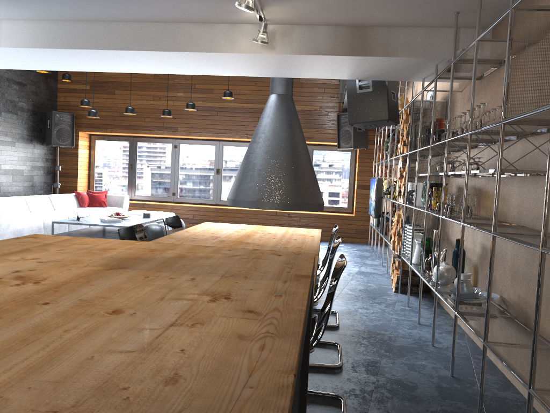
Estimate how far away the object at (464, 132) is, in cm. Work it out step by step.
Edge pixels: (467, 122), (464, 141)
Physical size ≈ 16.2 cm
Size in the image = √((467 - 464)² + (141 - 122)²) = 19 px
Focal length ≈ 480 px
Distance = focal length · physical size / size in the image = 480 · 16.2 / 19 = 409.3 cm
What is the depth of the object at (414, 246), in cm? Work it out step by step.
Edge pixels: (421, 233), (412, 258)
Physical size ≈ 27.8 cm
Size in the image = √((421 - 412)² + (258 - 233)²) = 27 px
Distance = focal length · physical size / size in the image = 480 · 27.8 / 27 = 494.2 cm
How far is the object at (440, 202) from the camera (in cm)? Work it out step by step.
Edge pixels: (441, 190), (438, 212)
Physical size ≈ 18.1 cm
Size in the image = √((441 - 438)² + (212 - 190)²) = 22 px
Distance = focal length · physical size / size in the image = 480 · 18.1 / 22 = 394.9 cm
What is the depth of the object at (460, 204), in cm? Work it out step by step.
Edge pixels: (461, 193), (460, 213)
Physical size ≈ 16.6 cm
Size in the image = √((461 - 460)² + (213 - 193)²) = 20 px
Distance = focal length · physical size / size in the image = 480 · 16.6 / 20 = 398.4 cm
